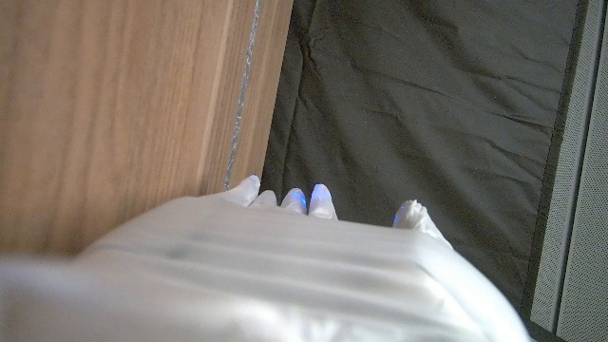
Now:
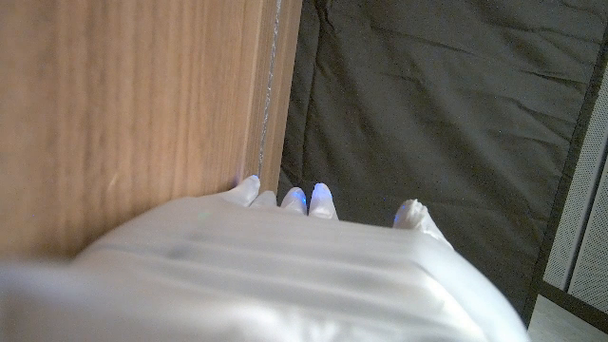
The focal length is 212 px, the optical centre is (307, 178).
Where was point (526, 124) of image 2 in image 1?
[501, 163]
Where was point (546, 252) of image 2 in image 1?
[531, 292]
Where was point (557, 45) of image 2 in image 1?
[521, 92]
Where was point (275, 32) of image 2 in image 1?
[247, 64]
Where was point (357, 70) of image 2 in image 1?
[339, 105]
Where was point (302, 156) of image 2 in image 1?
[282, 186]
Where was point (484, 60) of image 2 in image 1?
[457, 101]
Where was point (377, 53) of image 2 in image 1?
[358, 90]
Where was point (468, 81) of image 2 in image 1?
[444, 120]
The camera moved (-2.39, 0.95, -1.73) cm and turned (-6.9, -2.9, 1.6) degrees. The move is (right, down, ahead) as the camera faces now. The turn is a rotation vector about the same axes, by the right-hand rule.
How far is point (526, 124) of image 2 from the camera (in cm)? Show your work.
Match in image 1: (501, 163)
Lens distortion: small
Without the rotation = (501, 163) rotated by (6.9, 2.9, -1.6) degrees = (525, 130)
Parallax in y = 130 - 124 = 6 px, too small to triangulate
Depth ~ 57.7 cm
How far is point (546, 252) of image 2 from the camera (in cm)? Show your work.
Match in image 1: (531, 292)
Lens distortion: small, but non-square pixels can throw off triangulation
Depth ~ 60.1 cm
